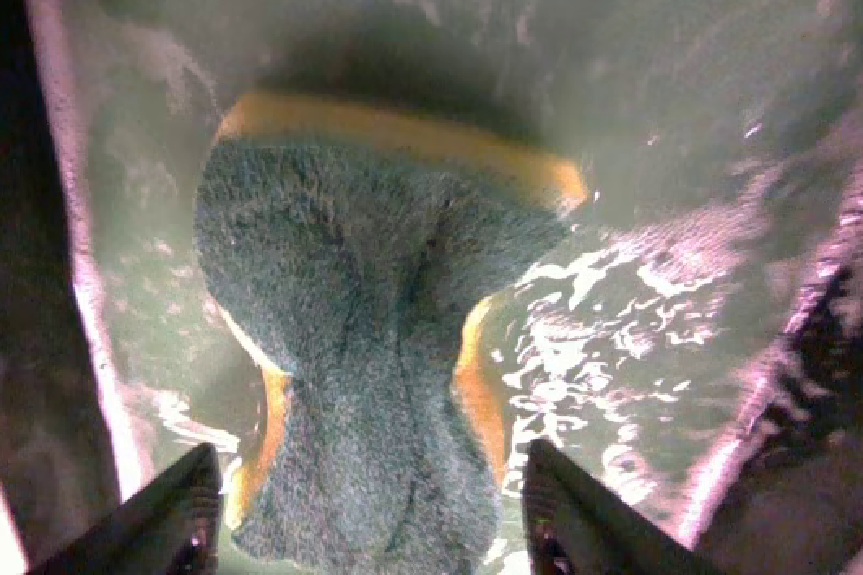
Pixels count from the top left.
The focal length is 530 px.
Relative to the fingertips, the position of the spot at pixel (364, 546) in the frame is lower.
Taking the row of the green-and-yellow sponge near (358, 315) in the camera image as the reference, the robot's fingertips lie below it.
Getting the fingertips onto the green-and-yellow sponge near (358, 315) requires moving 0.3 cm to the left, 2.7 cm up and 0.9 cm forward.
